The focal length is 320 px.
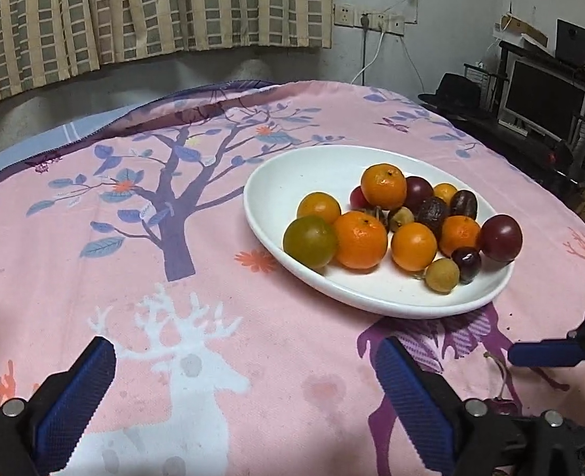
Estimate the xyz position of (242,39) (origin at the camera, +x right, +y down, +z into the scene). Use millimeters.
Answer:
(-141, -655, 905)

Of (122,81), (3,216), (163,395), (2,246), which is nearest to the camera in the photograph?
(163,395)

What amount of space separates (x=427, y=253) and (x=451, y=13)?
4.977 ft

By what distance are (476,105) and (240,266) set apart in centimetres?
132.3

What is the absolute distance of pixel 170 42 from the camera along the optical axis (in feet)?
2.533

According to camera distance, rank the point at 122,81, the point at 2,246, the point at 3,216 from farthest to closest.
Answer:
the point at 122,81
the point at 3,216
the point at 2,246

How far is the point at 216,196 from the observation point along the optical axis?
1.074 ft

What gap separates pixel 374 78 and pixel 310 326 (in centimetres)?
125.3

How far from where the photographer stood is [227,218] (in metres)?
0.296

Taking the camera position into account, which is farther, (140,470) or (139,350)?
(139,350)

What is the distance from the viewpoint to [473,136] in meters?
1.089

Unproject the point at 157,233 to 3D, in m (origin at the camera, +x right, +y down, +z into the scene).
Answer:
(-0.121, -0.005, 0.272)

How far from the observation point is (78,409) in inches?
2.63

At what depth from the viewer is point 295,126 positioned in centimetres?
50.5

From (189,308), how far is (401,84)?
1.371 metres

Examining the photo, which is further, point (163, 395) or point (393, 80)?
point (393, 80)

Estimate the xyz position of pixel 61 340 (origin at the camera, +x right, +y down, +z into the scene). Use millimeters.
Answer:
(-157, 71, 172)

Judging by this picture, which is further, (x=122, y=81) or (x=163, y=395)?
(x=122, y=81)

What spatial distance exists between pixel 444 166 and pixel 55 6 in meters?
1.055

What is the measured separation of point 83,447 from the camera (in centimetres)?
12.0

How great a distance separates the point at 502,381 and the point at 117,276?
11.95 inches

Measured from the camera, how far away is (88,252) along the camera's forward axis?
0.244 metres

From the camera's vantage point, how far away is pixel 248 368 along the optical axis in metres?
0.180
